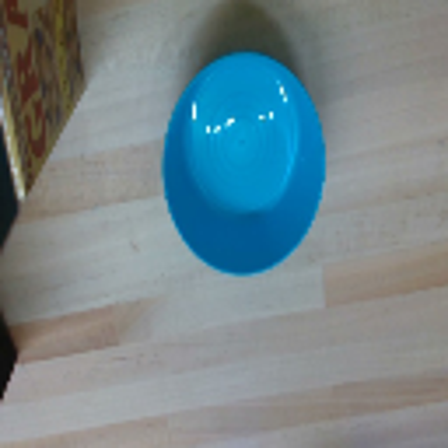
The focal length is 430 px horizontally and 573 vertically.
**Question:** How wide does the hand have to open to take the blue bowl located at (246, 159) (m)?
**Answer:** roughly 0.117 m

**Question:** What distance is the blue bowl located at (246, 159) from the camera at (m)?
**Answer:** Estimated at 0.343 m.

